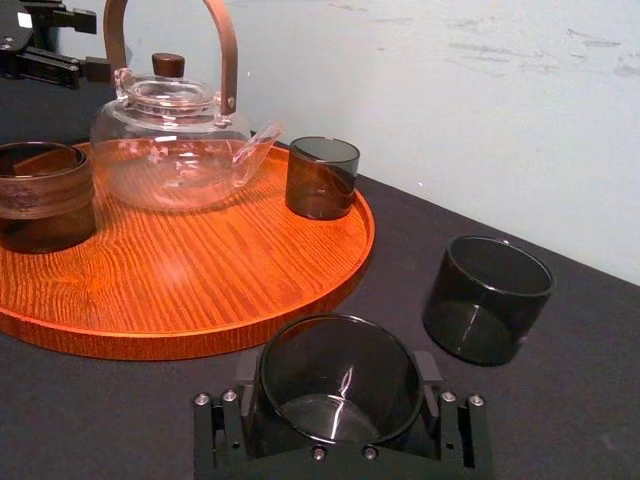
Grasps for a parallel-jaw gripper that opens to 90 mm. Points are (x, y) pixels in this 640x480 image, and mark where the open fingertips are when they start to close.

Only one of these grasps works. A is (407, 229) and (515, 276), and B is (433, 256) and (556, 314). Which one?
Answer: B

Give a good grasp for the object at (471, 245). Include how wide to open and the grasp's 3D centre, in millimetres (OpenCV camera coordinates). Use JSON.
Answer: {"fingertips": [[421, 269], [552, 328]], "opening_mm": 89, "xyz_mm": [107, 34, 261]}

